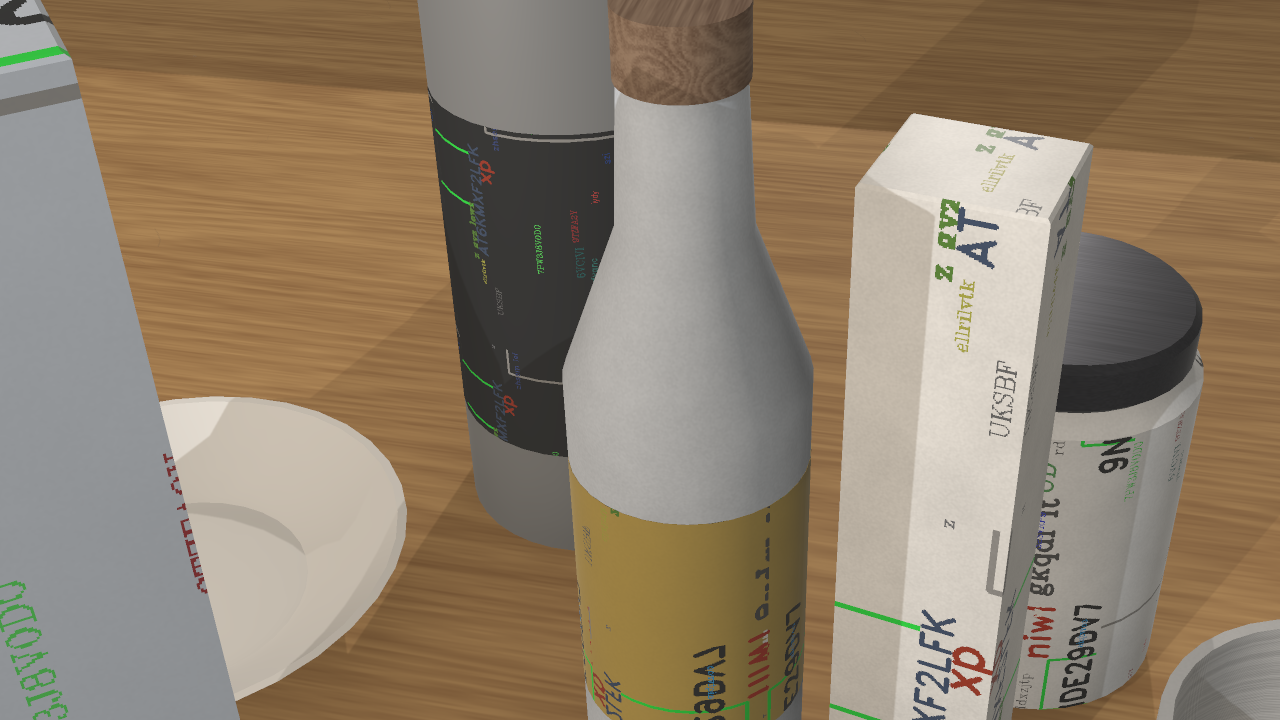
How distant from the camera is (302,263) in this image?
2.282ft

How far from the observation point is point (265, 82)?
33.66 inches

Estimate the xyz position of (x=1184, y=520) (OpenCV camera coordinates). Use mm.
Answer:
(184, 54, 535)

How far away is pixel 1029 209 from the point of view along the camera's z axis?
0.316 metres

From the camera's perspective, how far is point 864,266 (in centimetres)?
33.7

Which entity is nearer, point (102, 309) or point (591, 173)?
point (102, 309)

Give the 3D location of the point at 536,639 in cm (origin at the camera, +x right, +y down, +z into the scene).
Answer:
(-3.3, 8.8, 49.9)

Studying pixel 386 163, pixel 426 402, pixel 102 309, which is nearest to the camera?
pixel 102 309

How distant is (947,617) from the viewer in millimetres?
380

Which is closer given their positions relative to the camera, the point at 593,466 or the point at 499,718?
the point at 593,466

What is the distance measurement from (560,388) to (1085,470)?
6.51 inches

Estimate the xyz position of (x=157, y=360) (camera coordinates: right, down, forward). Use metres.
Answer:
(-0.194, 0.000, 0.636)

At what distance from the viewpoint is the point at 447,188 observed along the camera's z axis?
18.94 inches

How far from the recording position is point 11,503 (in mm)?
183

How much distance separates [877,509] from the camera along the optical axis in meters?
0.371

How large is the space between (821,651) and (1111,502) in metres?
0.113

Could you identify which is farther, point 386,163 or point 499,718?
point 386,163

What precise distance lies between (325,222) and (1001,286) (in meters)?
0.459

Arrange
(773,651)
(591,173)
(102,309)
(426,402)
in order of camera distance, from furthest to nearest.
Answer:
(426,402)
(591,173)
(773,651)
(102,309)

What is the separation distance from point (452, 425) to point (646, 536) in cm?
23.5

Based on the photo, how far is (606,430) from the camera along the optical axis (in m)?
0.359

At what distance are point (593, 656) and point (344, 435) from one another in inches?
6.85

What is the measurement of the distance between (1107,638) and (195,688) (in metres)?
0.308
